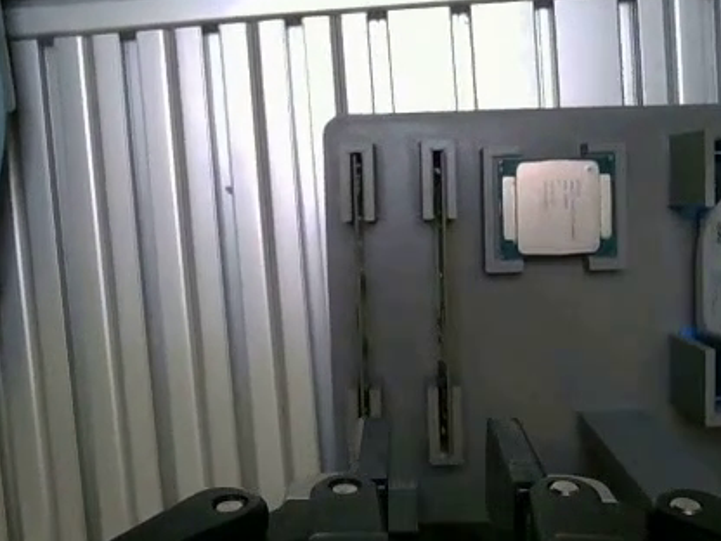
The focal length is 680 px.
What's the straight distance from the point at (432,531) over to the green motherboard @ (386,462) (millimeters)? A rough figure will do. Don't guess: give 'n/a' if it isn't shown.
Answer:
n/a
At which pixel can you see a grey holder tray, and how far away, in millimeters? Don't guess: give 'n/a' if it isn't shown.
Answer:
(526,361), 323mm
Can you see the processor? (Y/N)
Answer:
Y
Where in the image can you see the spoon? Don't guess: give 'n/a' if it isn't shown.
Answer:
n/a
How much distance separates the camera from the point at (63,44) (millimeters)? A rough figure will do.
Answer:
328mm
What is the distance between the camera and the point at (129,312) (millimeters)? A rough figure will do.
Answer:
339mm
